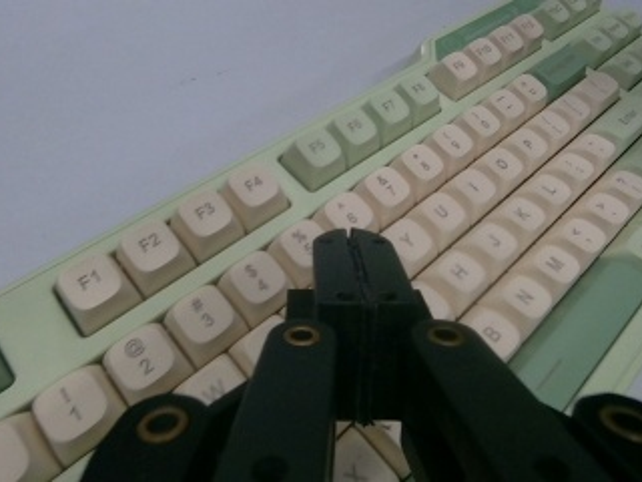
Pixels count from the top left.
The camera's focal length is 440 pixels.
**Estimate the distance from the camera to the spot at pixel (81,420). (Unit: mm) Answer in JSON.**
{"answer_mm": 101}

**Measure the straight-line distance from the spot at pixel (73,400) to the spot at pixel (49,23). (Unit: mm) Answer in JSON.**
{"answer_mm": 244}

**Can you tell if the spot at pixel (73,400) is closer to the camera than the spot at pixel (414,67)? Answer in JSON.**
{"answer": true}

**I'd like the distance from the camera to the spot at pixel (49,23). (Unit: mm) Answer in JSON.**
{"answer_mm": 249}

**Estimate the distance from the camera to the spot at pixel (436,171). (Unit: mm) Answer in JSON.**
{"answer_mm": 161}

